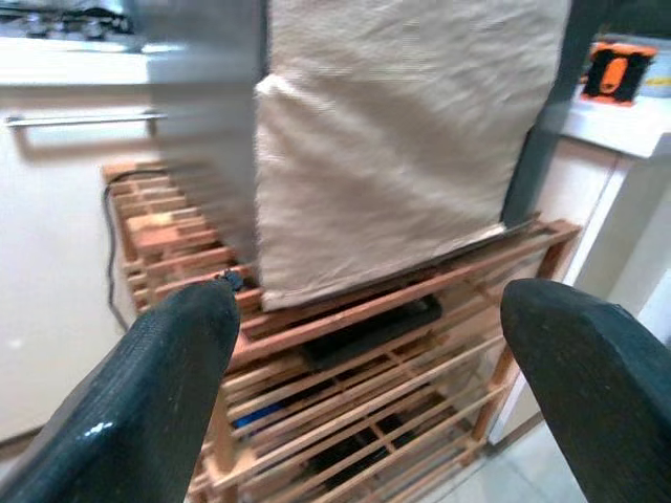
Between the beige cloth seen at (397, 148) and point (582, 47), what's closest to the camera?
the beige cloth seen at (397, 148)

Estimate the distance from the camera to point (461, 275).
roughly 50.6 cm

Can you tell how far point (482, 69) is from the camera?
roughly 36.9 cm

does point (329, 23) sit closer to the lens than point (496, 199) does
Return a boolean.
true

distance from camera to point (468, 167)?
roughly 43.2 cm

